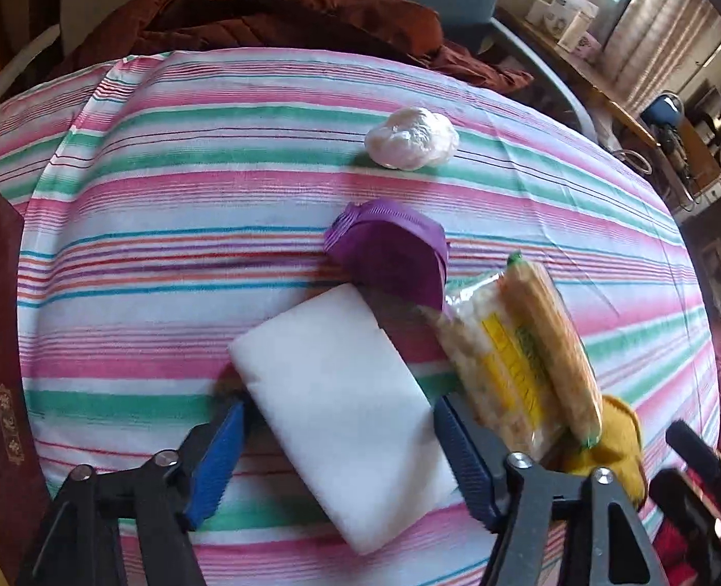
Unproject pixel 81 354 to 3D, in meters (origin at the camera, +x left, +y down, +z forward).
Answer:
(0.124, 0.026, 0.099)

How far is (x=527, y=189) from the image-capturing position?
22.3 cm

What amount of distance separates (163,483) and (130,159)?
0.589ft

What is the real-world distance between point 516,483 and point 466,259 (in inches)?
5.20

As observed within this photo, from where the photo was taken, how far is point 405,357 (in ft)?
0.46

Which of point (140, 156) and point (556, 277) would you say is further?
point (556, 277)

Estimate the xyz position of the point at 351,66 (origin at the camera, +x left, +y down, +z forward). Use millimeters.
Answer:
(5, -200, 229)

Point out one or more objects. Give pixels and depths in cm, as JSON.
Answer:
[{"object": "white foam block", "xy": [344, 414], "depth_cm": 10.5}, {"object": "striped cloth", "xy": [194, 207], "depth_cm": 14.1}]

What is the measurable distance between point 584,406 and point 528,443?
0.115 feet

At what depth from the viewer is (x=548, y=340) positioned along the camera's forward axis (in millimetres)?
132

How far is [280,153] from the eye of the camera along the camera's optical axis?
0.555 ft

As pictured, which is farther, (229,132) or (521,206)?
(521,206)

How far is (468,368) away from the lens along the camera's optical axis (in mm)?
131

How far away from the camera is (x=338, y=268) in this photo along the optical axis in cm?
15.0

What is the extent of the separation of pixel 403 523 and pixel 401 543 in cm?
2.5

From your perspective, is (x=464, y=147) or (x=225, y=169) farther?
(x=464, y=147)

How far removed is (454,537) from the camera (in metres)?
0.11

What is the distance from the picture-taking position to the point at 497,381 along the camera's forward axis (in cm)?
12.7
